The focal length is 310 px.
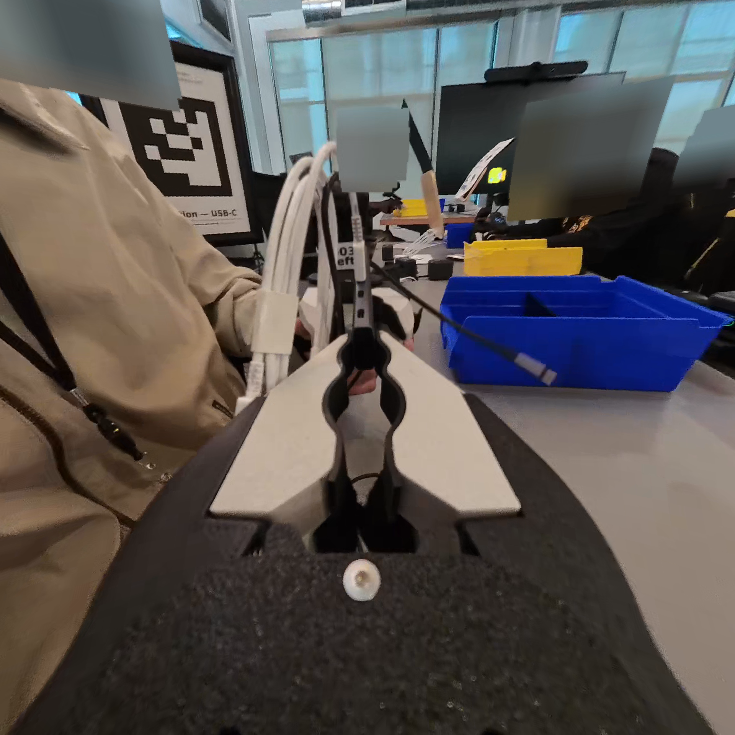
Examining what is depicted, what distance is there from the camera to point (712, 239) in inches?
40.73

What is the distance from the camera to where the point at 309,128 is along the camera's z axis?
4536 millimetres

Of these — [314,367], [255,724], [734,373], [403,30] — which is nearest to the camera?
[255,724]

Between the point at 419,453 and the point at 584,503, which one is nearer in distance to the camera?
the point at 419,453

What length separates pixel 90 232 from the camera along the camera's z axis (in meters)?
0.283

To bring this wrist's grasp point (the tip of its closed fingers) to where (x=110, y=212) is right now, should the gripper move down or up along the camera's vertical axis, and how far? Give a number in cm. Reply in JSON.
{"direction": "up", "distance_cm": 14.2}

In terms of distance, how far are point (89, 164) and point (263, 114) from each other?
535.9 cm

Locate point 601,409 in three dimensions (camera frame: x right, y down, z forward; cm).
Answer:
(28.2, 5.0, 37.1)

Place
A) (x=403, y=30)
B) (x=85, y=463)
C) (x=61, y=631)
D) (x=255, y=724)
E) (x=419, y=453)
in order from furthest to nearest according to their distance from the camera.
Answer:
1. (x=403, y=30)
2. (x=85, y=463)
3. (x=61, y=631)
4. (x=419, y=453)
5. (x=255, y=724)

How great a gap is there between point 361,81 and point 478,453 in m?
5.753

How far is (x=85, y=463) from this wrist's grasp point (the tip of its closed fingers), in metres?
0.280

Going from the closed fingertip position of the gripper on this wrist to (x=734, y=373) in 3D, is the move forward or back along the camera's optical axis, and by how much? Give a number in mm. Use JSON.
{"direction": "forward", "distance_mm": 277}

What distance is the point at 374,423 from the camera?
35.9 centimetres

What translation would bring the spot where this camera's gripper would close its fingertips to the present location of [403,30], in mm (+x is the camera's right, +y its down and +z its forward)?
(465, -4306, 3806)

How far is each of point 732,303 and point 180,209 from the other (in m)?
0.910

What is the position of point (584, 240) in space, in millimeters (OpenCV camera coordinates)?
(717, -419, 1018)

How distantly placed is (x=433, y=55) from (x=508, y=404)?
5572 mm

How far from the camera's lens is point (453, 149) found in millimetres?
3288

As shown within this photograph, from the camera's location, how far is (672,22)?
12.121ft

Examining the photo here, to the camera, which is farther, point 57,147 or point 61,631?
point 57,147

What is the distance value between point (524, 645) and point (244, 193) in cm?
76.7

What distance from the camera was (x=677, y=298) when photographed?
0.403m

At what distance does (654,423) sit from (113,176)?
0.643 metres

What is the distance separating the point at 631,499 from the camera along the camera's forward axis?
26.2 centimetres

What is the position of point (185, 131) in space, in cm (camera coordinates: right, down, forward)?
(-32.1, -41.7, 54.5)

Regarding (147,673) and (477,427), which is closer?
(147,673)

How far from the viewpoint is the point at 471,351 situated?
39.8cm
